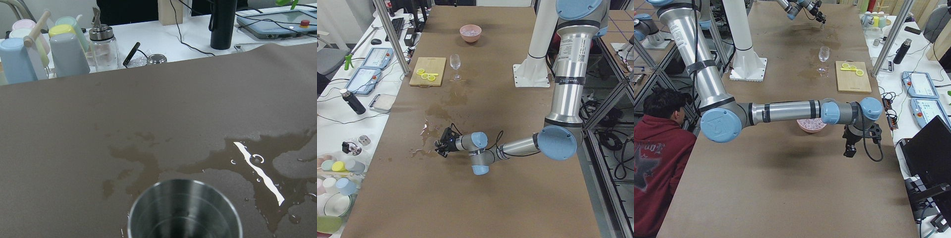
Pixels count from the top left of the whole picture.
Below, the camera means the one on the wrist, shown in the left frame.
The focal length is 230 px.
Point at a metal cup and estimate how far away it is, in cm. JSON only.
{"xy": [184, 210], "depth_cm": 20.7}
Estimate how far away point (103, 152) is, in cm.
29.4
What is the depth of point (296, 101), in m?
0.360
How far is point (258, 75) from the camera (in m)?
0.427
